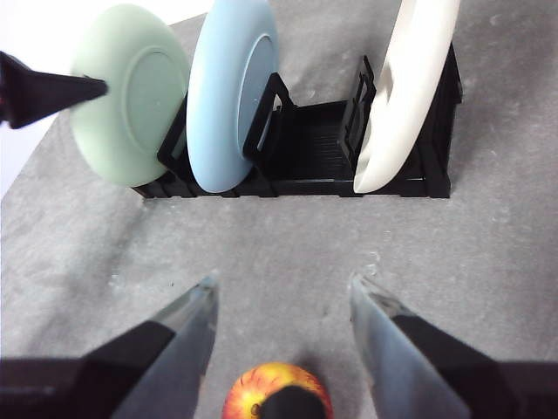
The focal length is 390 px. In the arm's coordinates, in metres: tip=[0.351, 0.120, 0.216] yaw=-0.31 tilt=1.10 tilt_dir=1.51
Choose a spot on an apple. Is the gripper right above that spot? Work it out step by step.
Apple: at (264, 380)
Where the gripper would land: (407, 409)
Error right in the image: about -0.081 m
Error up in the image: about 0.013 m
Image right, in the arm's axes = (cos(yaw), sin(yaw)) = (cos(-0.31), sin(-0.31)) = (0.952, -0.305)
Image up, in the arm's axes = (-sin(yaw), cos(yaw)) = (0.305, 0.952)
Move = error right * image right + error up * image up = -0.081 * (0.952, -0.305) + 0.013 * (0.305, 0.952) = (-0.073, 0.037) m
New position = tip + move = (0.351, 0.120) + (-0.073, 0.037) = (0.278, 0.157) m
Distance to move = sqrt((-0.073)^2 + 0.037^2) = 0.082 m
Lined up (within 0.02 m)? 0.082 >= 0.02, so no
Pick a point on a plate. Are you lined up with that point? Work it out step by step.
Plate: at (235, 61)
Where the gripper would land: (407, 409)
Error right in the image: about -0.062 m
Error up in the image: about 0.231 m
Image right, in the arm's axes = (cos(yaw), sin(yaw)) = (cos(-0.31), sin(-0.31)) = (0.952, -0.305)
Image up, in the arm's axes = (-sin(yaw), cos(yaw)) = (0.305, 0.952)
Move = error right * image right + error up * image up = -0.062 * (0.952, -0.305) + 0.231 * (0.305, 0.952) = (0.011, 0.239) m
New position = tip + move = (0.351, 0.120) + (0.011, 0.239) = (0.362, 0.359) m
Distance to move = sqrt(0.011^2 + 0.239^2) = 0.239 m
Lined up (within 0.02 m)? 0.239 >= 0.02, so no
